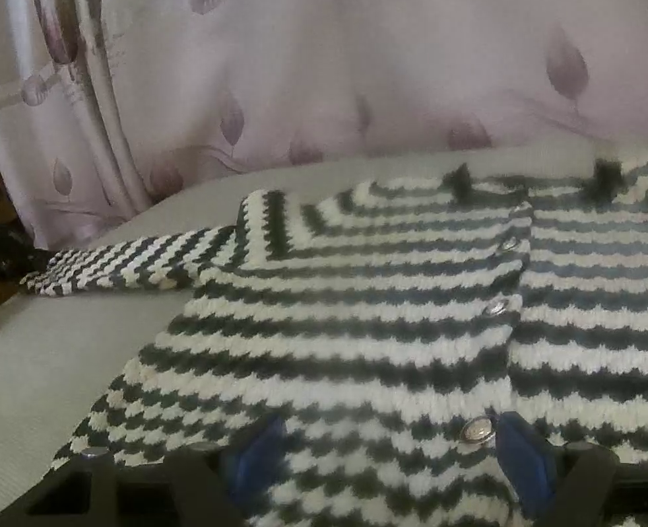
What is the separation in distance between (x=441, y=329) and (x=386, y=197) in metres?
0.248

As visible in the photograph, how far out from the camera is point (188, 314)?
0.348 metres

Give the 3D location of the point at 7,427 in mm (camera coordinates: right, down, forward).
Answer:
(-247, 115, 306)

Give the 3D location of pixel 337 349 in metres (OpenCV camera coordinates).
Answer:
(0.007, 0.046, 0.267)

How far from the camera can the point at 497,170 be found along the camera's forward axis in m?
0.521

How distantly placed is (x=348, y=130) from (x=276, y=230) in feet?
0.960

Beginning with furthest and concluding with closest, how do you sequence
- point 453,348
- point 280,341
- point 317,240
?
point 317,240, point 280,341, point 453,348

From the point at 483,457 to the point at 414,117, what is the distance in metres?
0.531

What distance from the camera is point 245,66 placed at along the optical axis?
2.343 ft

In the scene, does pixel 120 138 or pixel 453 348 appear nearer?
pixel 453 348

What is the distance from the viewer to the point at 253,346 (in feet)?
0.962

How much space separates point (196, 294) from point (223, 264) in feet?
0.148

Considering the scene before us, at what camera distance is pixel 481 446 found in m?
0.168

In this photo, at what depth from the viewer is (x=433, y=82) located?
0.588 metres

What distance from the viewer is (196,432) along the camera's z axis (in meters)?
0.232

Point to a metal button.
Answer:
[477, 429]

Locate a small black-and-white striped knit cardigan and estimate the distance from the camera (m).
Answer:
(497, 325), 0.233 m

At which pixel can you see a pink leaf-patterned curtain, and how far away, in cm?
[397,28], 56.1 cm

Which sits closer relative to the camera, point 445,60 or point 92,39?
point 445,60

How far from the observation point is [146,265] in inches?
18.96
